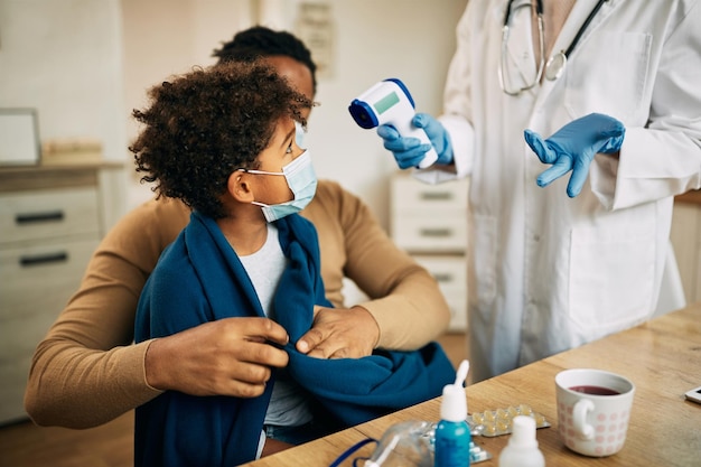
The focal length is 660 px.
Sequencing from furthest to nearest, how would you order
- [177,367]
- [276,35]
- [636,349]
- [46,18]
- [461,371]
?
[46,18] → [276,35] → [636,349] → [177,367] → [461,371]

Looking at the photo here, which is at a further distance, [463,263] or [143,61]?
[143,61]

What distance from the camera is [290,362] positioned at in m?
1.10

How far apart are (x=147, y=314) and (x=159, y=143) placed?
298mm

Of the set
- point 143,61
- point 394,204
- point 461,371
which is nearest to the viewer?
point 461,371

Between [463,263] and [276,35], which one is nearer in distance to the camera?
[276,35]

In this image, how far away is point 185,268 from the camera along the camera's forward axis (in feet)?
3.69

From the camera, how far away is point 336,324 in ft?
3.94

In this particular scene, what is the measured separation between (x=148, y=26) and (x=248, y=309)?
15.3 ft

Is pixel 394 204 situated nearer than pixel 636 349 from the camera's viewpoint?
No

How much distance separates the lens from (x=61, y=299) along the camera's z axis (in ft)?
8.98

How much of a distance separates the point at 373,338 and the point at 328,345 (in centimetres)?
12

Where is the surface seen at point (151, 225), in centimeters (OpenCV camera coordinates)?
(-41, -2, 138)

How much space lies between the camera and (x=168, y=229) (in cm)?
139

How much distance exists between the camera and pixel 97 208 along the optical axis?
9.08 ft

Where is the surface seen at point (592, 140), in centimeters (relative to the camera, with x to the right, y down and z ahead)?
(44, -17, 121)

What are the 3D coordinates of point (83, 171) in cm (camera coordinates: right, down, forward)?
(-109, -25, 271)

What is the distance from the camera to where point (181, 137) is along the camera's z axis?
44.9 inches

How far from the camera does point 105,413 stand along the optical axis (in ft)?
3.59

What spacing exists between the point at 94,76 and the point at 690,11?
246 centimetres

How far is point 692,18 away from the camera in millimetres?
1232

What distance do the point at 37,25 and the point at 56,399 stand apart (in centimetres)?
217

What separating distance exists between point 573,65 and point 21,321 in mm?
2304
